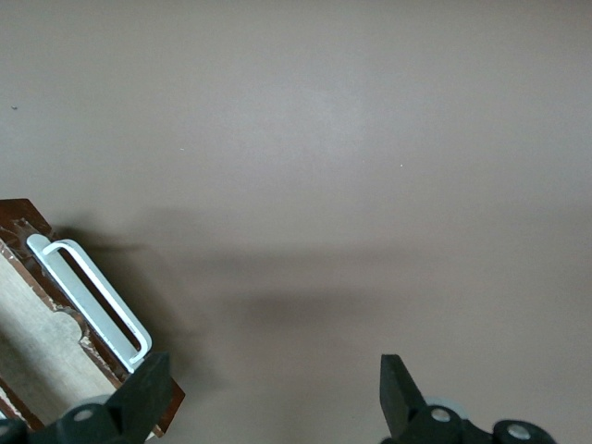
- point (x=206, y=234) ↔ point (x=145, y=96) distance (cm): 23
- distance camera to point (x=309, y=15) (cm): 52
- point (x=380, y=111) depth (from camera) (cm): 54
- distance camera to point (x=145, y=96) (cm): 54
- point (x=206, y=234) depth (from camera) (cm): 57
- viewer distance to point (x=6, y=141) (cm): 55
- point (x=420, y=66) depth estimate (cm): 53
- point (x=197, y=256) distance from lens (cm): 58
